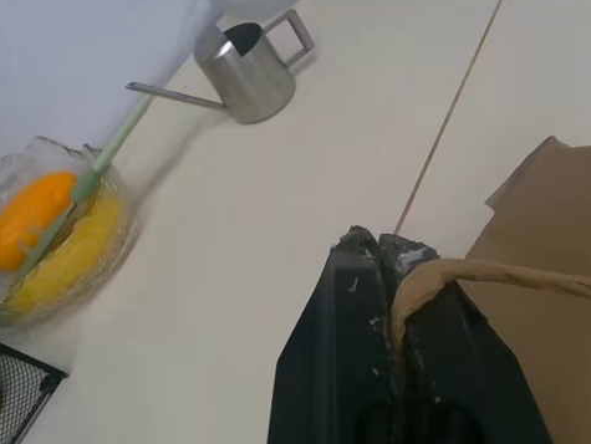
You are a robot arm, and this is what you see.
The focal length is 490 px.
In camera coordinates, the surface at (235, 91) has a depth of 0.47 m.
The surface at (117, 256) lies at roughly 0.46 m from the camera.
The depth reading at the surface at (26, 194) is 0.49 m.
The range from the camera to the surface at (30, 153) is 0.51 m.
